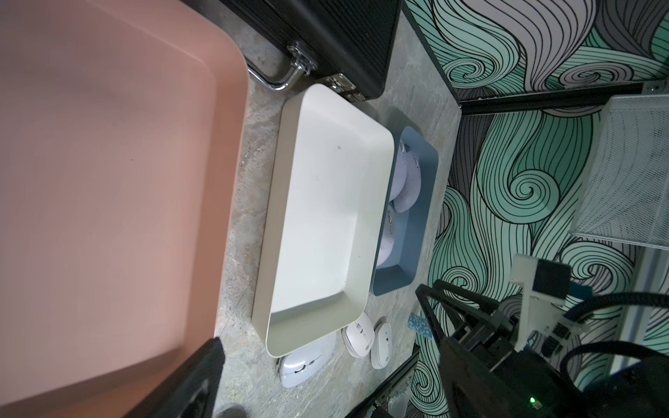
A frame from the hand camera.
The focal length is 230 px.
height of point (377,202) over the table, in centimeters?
3.3 centimeters.
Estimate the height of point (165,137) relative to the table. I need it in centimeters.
0.0 centimeters.
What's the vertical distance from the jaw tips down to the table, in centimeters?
16.7 centimeters.
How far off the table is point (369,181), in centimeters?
1.6 centimeters.
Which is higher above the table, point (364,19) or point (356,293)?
Point (364,19).
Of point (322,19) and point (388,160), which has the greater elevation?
Point (322,19).
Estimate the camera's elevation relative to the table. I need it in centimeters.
22.1 centimeters.
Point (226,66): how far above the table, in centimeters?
2.4 centimeters.
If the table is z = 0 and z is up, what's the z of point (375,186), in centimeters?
2.5 centimeters.
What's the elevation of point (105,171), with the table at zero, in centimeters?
0.0 centimeters.
